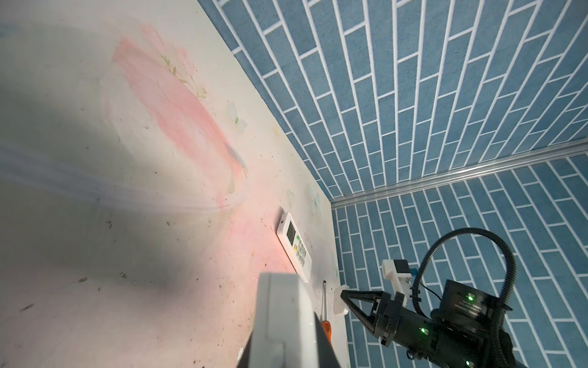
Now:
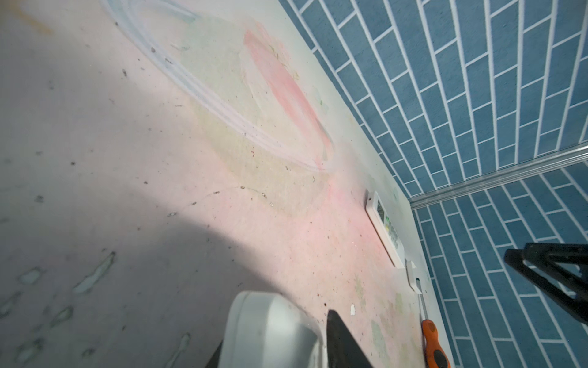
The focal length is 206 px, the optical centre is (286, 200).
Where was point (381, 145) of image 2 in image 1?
[307, 153]
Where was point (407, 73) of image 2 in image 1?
[330, 94]
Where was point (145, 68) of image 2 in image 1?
out of view
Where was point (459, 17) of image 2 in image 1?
[373, 56]
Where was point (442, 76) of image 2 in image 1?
[359, 103]
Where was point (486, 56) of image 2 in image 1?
[393, 94]
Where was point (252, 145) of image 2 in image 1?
[110, 212]
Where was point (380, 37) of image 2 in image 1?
[306, 54]
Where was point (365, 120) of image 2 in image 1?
[293, 128]
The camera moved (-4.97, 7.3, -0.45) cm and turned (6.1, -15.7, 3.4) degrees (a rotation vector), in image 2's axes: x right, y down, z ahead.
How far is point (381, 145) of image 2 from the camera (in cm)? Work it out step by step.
Match in image 1: (307, 153)
Lens distortion: small
With the camera's turn undone = (307, 153) rotated by (-6.1, 15.7, -3.4) degrees = (364, 170)
Disparity in y = 170 - 145 = 25 px
Pixels from centre = 170 - 200 = -30 px
Depth = (focal length * move down - pixels from centre * move ahead) / disparity = (206 * 7.3 - (-30) * (-0.45)) / 25 = (1503.8 - 13.5) / 25 = 1490.3 / 25 = 59.6 cm
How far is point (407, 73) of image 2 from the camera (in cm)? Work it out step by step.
Match in image 1: (330, 94)
Lens distortion: small, but non-square pixels can throw off triangulation
Estimated depth: about 44.0 cm
